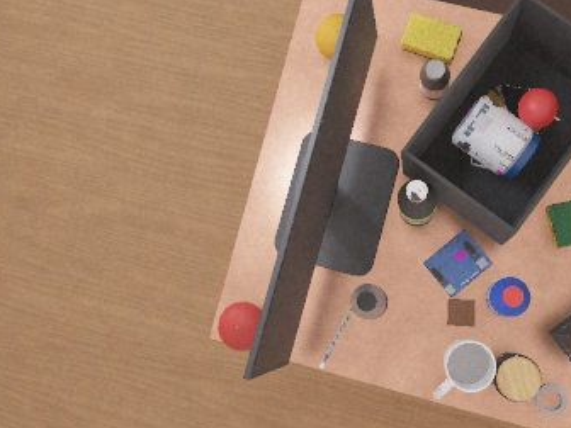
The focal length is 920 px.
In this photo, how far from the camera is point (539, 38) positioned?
142.5 cm

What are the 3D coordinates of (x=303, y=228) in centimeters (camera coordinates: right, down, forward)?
(2.3, 1.9, 120.4)

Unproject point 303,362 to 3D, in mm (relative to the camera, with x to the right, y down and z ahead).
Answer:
(30, 243, 1521)

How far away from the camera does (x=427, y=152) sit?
152.4cm

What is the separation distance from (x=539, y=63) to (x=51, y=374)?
1.407 meters

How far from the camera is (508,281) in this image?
1.381 metres

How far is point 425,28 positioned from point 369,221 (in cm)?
33.7

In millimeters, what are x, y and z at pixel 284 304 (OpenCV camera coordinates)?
(-1, 119, 1218)

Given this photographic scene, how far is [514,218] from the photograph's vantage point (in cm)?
149.2

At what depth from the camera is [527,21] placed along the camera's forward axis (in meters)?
1.394

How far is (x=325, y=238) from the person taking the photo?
60.09 inches

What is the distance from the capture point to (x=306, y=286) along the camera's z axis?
139.2 centimetres

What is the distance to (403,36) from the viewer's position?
151.6 cm

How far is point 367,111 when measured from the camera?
1.549 meters
